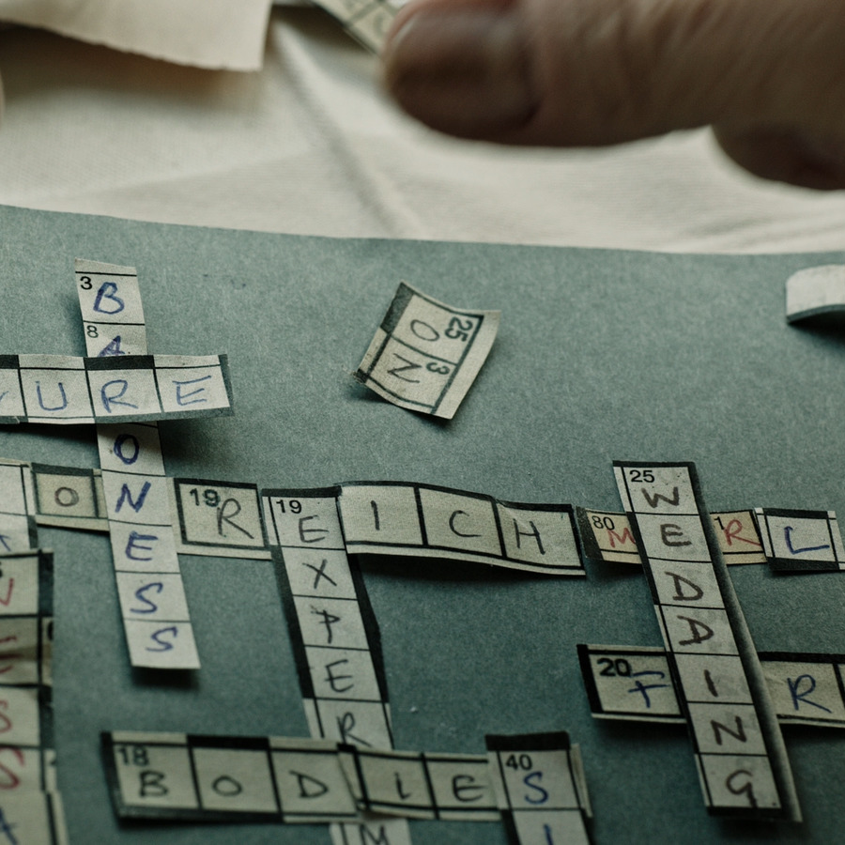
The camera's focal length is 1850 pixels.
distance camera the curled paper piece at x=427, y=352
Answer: 7.9 inches
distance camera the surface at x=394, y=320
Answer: 7.9 inches
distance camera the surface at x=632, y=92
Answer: 6.5 inches
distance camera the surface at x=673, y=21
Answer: 6.4 inches
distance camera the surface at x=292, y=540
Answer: 7.1 inches
